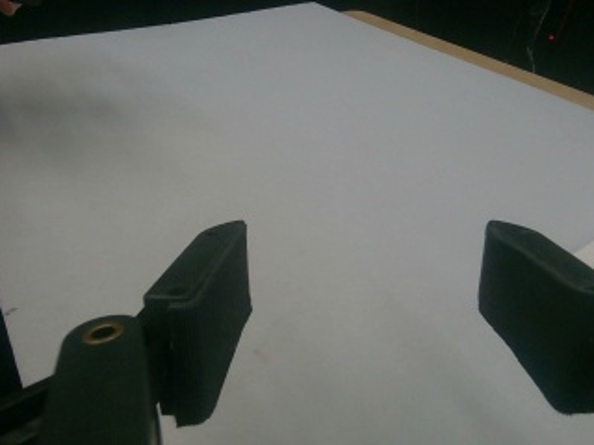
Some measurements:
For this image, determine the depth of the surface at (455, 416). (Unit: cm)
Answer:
Roughly 16.6 centimetres.
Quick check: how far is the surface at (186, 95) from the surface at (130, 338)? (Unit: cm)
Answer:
Somewhere around 36.3 centimetres.
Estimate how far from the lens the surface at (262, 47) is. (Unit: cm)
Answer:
Approximately 50.0 centimetres.
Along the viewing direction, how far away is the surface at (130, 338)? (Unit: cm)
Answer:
Depth: 6.5 centimetres.
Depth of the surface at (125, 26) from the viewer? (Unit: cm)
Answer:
Its depth is about 55.1 centimetres.
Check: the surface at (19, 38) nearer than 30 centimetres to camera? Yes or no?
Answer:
No.
